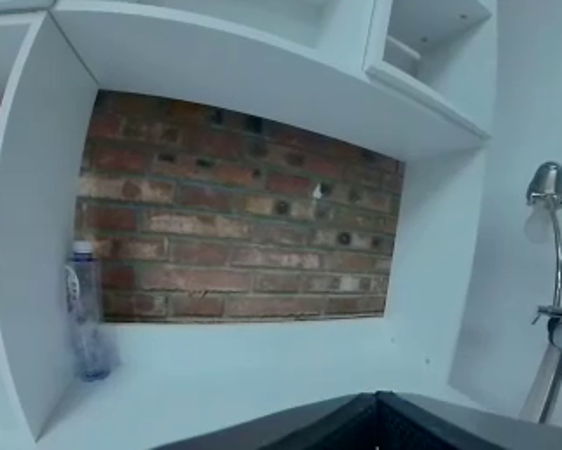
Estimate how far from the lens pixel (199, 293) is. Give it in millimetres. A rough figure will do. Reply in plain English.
I'd estimate 589 mm.

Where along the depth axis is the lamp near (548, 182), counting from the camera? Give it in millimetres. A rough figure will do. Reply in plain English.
Around 224 mm.

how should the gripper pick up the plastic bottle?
gently, around its middle

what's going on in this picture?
a wrist or gripper camera looks into a white shelf unit with a brick-patterned back panel, with a clear plastic bottle on the left and a shiny metal lamp on the right.

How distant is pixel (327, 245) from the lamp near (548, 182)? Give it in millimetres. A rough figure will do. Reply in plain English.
It's about 499 mm.

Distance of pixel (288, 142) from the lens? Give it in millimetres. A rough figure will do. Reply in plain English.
It's 621 mm away.

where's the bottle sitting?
it's on the white shelf, next to the left side panel.

